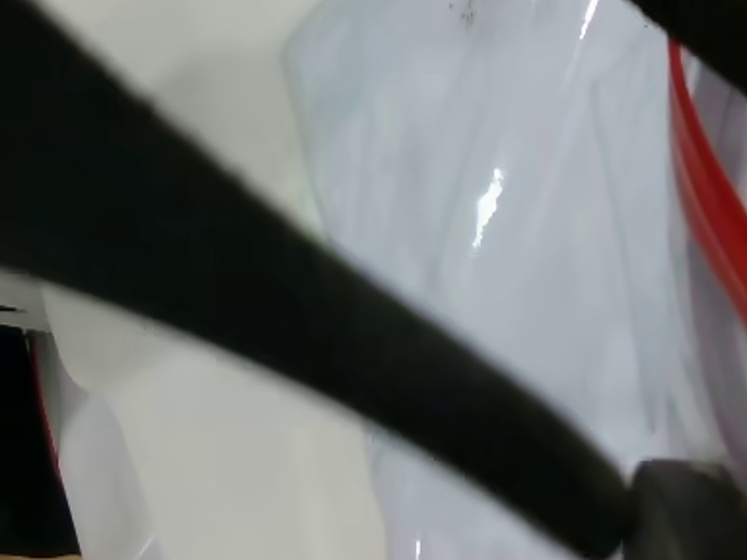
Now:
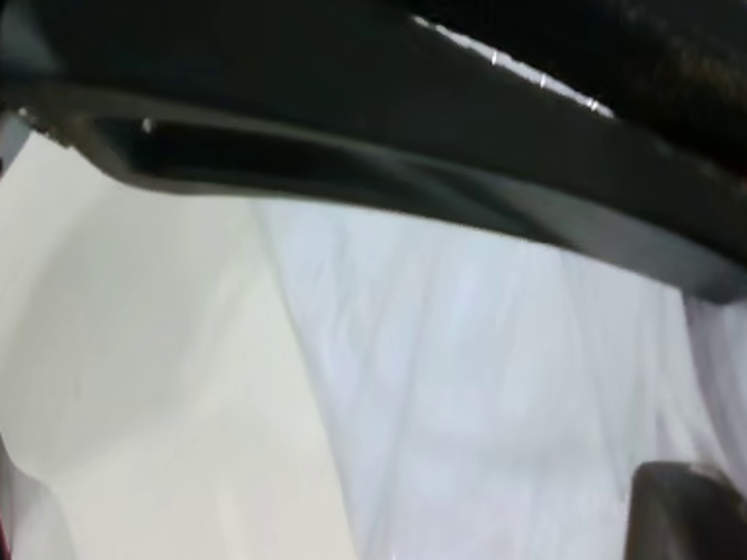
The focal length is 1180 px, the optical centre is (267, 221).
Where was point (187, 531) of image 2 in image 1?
[251, 457]
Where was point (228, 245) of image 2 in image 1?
[299, 152]
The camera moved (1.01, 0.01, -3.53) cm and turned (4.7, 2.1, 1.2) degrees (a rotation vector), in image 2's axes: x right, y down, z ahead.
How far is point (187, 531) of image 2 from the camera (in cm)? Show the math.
Same point in image 1: (251, 457)
Lens distortion: small
Corrected for the turn = (251, 457) rotated by (-4.7, -2.1, -1.2) degrees = (213, 561)
Shift in y = 561 - 531 = 30 px
Pixels from centre = 561 - 221 = 340 px
Depth = (focal length · move down - pixels from centre · move ahead) / shift = (1180 · 0.01 - 340 · (-3.53)) / 30 = (11.8 - (-1200.2)) / 30 = 1212 / 30 = 40.4 cm
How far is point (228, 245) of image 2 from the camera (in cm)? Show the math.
Same point in image 1: (299, 152)
Lens distortion: small
Corrected for the turn = (299, 152) rotated by (-4.7, -2.1, -1.2) degrees = (255, 249)
Shift in x = 255 - 228 = 27 px
Pixels from centre = 255 - 267 = -12 px
Depth = (focal length · move right - pixels from centre · move ahead) / shift = (1180 · 1.01 - (-12) · (-3.53)) / 27 = (1191.8 - 42.36) / 27 = 1149.44 / 27 = 42.6 cm
